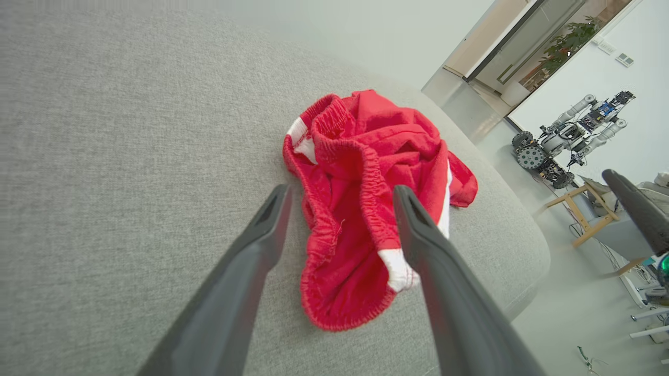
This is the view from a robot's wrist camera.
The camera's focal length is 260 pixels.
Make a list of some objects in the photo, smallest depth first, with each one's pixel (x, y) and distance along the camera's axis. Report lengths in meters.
- red cloth garment: [348, 155]; 0.157 m
- wooden chair: [589, 231]; 1.578 m
- wheeled robot: [589, 124]; 2.182 m
- green potted plant: [562, 47]; 3.737 m

